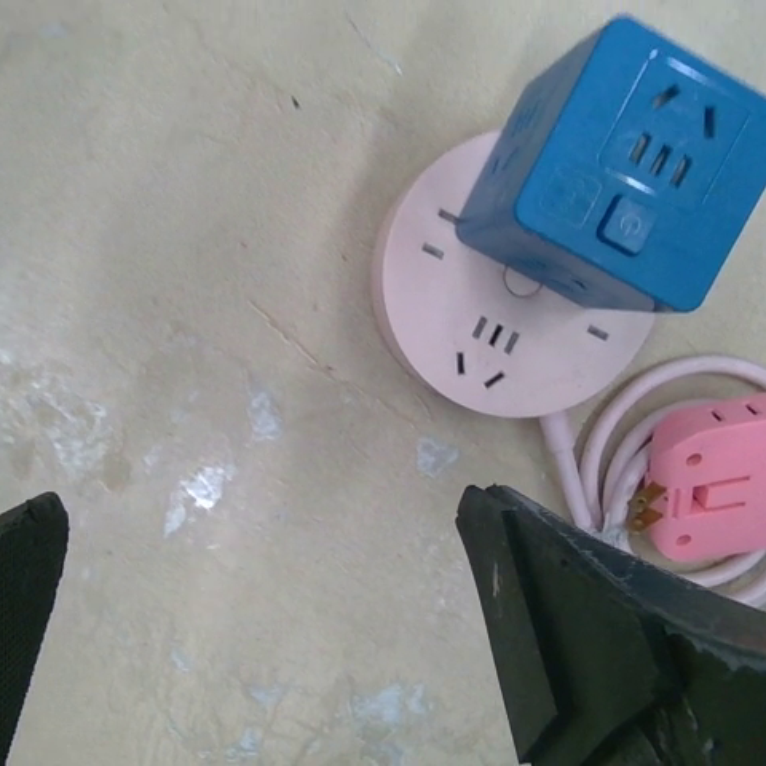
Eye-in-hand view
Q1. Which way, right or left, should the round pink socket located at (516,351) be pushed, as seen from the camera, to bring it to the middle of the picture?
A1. left

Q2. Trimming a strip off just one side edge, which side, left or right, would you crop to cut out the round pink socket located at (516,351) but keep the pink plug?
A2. left

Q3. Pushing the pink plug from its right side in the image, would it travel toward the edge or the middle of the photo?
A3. the middle

